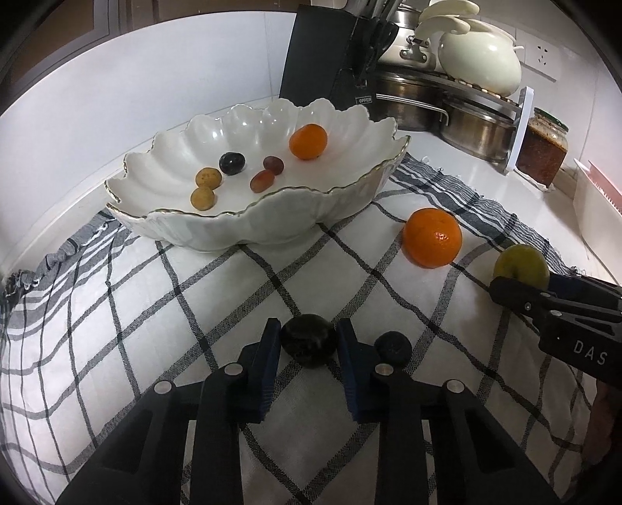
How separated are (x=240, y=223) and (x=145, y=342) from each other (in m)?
0.107

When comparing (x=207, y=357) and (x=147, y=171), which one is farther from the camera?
(x=147, y=171)

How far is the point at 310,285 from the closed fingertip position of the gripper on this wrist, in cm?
3.4

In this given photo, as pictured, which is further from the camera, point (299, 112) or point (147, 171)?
point (299, 112)

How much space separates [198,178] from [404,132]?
0.380 metres

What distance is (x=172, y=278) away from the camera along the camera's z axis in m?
0.165

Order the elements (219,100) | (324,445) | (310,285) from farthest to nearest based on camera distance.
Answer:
(219,100) > (310,285) > (324,445)

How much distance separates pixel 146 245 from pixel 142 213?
0.038 metres

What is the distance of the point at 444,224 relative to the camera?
14.6cm

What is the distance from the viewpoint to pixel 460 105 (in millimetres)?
279

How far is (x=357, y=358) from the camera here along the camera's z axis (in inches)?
3.34

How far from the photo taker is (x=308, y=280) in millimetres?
160

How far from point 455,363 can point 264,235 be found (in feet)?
0.455

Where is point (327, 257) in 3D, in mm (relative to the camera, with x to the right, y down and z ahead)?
(14, -5, 173)

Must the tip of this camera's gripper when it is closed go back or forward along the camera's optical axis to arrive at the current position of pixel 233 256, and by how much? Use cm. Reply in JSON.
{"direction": "forward", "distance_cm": 4.7}

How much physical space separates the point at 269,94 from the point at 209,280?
387 millimetres

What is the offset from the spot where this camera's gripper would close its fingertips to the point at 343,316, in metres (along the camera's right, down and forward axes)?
(0.021, -0.003, 0.010)

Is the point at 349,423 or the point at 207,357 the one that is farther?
the point at 207,357

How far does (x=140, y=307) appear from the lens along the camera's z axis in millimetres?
148

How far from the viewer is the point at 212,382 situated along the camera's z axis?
6.7cm

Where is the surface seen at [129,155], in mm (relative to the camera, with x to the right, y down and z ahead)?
(-195, -119, 186)

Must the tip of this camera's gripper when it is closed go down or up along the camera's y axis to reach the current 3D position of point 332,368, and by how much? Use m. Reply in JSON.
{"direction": "down", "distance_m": 0.021}

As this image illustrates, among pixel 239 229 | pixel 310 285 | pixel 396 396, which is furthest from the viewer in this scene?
pixel 310 285

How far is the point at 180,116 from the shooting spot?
27.8 cm

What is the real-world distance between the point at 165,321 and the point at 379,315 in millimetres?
142

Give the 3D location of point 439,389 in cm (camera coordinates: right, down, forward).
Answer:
(4.6, 4.4, 6.6)

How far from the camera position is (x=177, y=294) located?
0.155 m
